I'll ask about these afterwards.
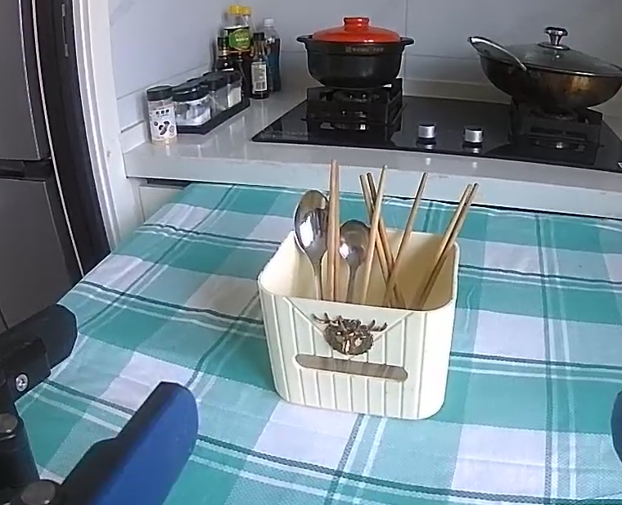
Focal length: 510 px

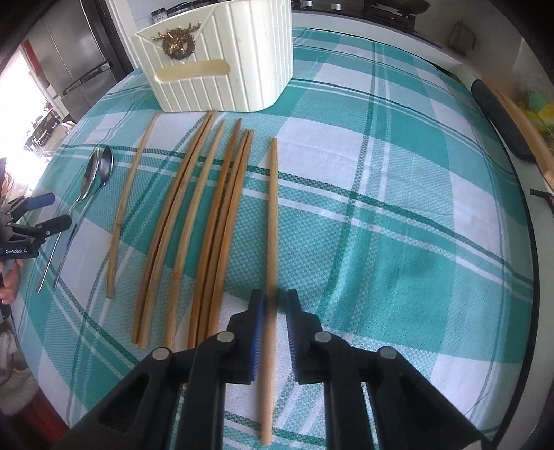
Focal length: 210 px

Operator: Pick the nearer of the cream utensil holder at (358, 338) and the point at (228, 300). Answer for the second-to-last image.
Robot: I'd say the cream utensil holder at (358, 338).
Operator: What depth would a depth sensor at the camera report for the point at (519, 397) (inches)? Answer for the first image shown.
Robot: Depth: 17.2 inches.
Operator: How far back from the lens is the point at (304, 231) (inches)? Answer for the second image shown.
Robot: About 5.6 inches from the camera.
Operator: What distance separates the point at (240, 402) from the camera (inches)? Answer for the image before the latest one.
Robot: It's roughly 18.4 inches from the lens.
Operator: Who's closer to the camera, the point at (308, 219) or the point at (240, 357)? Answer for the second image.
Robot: It looks like the point at (240, 357) is nearer.
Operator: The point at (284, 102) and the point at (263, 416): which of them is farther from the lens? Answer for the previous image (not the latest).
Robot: It's the point at (284, 102).
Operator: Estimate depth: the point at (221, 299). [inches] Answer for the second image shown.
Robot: The camera is 5.0 inches from the point at (221, 299).
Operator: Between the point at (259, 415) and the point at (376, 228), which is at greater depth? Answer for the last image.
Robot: It's the point at (376, 228).
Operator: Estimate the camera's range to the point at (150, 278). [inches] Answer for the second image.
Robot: Looks like 5.3 inches.
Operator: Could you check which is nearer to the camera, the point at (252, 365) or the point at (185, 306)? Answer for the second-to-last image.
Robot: The point at (252, 365) is the nearer one.
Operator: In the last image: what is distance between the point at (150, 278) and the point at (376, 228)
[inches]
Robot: About 6.5 inches, straight-line.
